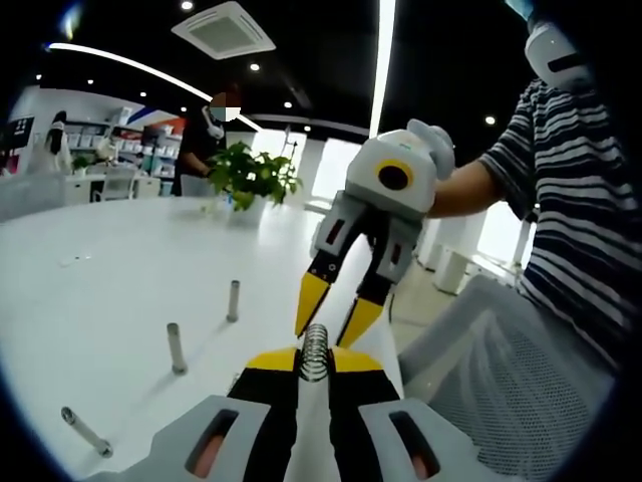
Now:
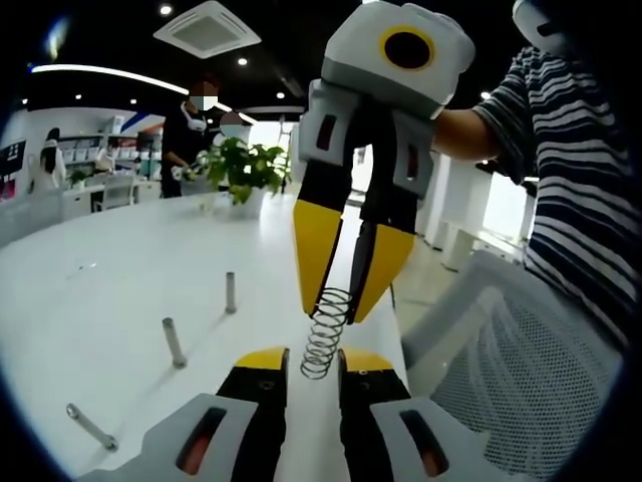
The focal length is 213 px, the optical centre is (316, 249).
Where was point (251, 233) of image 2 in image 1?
[251, 241]
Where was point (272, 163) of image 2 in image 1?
[277, 172]
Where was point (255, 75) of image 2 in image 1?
[265, 82]
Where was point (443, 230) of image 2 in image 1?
[437, 252]
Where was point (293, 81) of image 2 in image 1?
[301, 92]
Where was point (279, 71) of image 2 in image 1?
[289, 81]
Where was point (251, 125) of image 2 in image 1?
[256, 131]
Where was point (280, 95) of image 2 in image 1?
[287, 105]
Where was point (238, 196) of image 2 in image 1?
[240, 202]
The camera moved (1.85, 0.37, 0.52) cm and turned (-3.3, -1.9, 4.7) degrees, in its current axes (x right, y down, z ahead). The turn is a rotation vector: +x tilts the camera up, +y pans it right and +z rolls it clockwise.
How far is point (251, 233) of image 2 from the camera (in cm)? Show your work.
Same point in image 1: (251, 241)
Lens distortion: small
Corrected for the turn = (251, 241) rotated by (3.3, 1.9, -4.7) degrees = (258, 234)
Disparity in x = 258 − 251 = 7 px, too small to triangulate
Depth ≈ 63.4 cm
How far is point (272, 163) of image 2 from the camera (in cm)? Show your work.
Same point in image 1: (277, 172)
Lens distortion: too large to triangulate
Depth ≈ 76.8 cm
